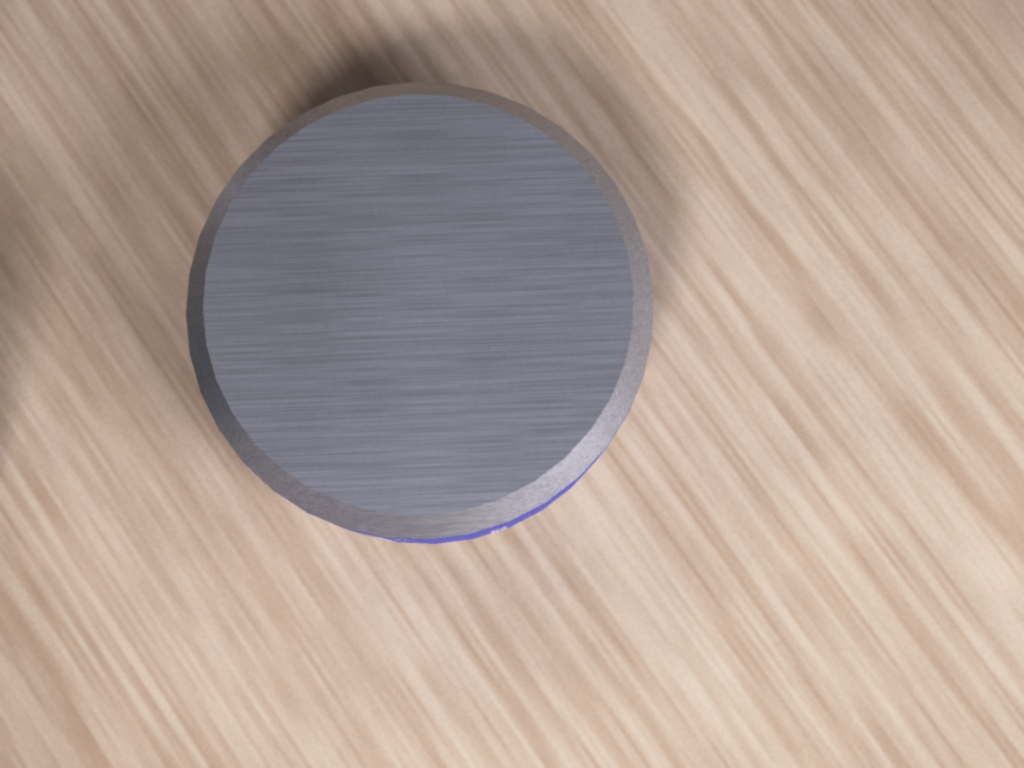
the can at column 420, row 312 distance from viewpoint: 225 mm
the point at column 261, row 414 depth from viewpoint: 222 mm
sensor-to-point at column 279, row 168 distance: 229 mm
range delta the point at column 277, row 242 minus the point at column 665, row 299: -35 mm
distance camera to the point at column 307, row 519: 254 mm
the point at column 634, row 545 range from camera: 254 mm
